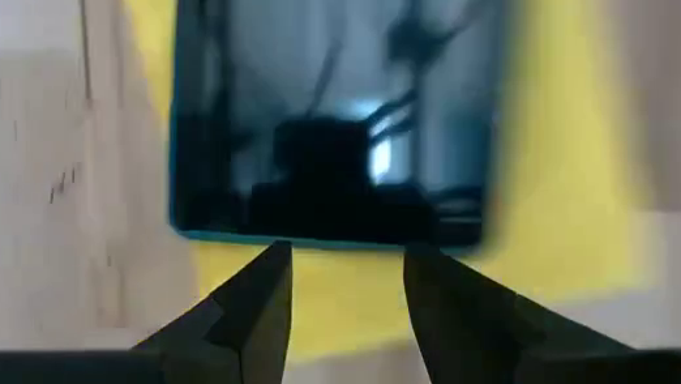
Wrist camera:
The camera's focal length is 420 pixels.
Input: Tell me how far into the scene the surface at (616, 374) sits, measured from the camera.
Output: 4.4 cm from the camera.
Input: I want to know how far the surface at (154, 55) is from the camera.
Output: Roughly 15.4 cm.
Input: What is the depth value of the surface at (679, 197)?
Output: Close to 16.8 cm.
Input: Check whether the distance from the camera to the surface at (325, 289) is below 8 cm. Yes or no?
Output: no
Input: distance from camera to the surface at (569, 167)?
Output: 16.1 cm.
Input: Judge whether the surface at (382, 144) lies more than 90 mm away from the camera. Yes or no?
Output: yes
